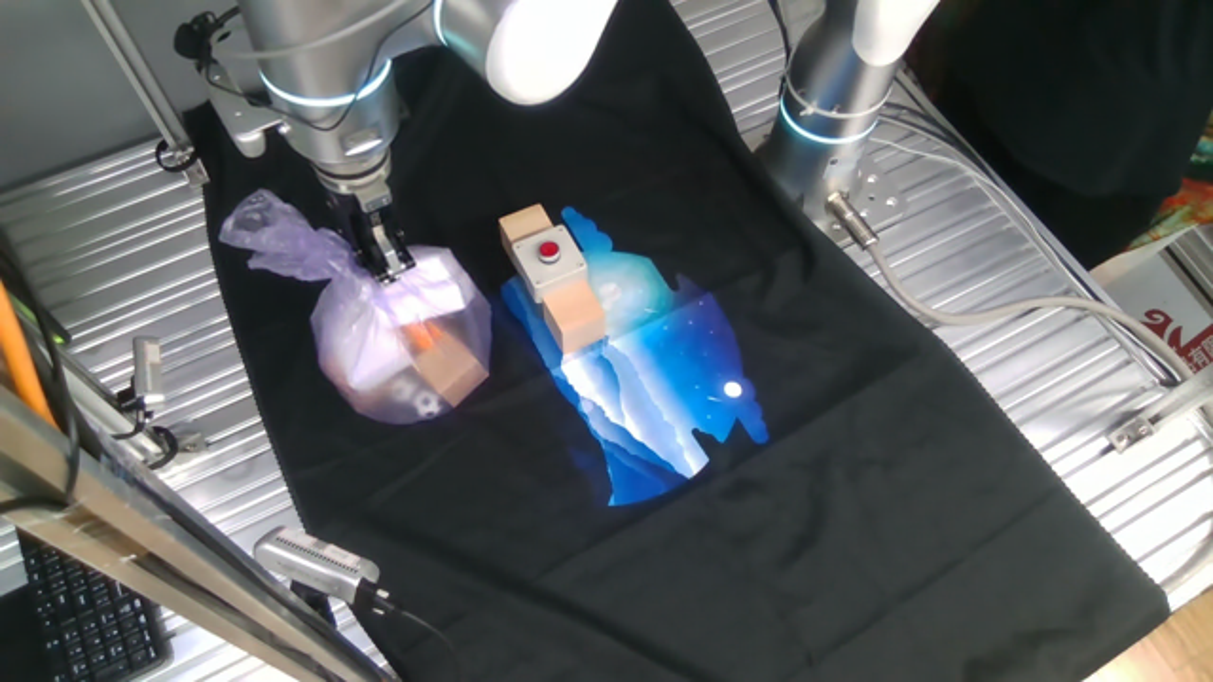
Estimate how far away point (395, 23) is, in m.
0.635
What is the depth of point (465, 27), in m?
0.620
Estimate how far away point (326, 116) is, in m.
0.677
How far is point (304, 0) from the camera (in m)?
0.583
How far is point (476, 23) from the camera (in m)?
0.612
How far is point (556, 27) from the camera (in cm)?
60.6
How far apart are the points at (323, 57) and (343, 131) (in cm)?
7.8
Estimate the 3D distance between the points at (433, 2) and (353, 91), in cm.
9.4
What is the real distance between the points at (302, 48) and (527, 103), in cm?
16.2
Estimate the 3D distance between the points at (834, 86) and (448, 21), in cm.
53.6
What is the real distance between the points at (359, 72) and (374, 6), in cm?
5.8
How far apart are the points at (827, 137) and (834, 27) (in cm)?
15.6
